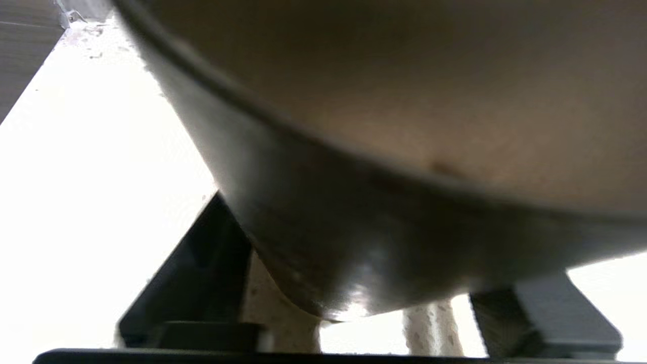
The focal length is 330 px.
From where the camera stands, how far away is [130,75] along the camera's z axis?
166 millimetres

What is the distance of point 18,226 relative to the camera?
123mm

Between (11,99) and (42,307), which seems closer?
(42,307)

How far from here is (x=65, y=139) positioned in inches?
5.65

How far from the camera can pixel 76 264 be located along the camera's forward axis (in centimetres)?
11.9

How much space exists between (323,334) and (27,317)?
0.100m

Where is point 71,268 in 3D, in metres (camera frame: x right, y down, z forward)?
(-0.092, 0.029, 0.118)

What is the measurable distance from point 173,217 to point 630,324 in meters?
0.185

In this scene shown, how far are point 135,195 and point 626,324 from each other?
0.202 metres

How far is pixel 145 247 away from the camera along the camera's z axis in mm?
124

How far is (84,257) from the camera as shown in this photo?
0.120 metres

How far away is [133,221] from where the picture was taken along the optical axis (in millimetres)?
128

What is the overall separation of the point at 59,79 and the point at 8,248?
0.087 metres

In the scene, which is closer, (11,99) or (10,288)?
(10,288)

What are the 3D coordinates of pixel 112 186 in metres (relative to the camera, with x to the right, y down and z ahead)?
(-0.088, 0.000, 0.135)

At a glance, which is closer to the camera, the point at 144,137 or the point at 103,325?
the point at 103,325

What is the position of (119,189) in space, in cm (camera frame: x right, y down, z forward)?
(-8.5, 0.1, 13.4)

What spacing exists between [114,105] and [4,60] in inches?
2.70

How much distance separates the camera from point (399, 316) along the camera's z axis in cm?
12.1

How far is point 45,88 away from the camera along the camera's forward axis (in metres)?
0.157

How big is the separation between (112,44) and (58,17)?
0.033m
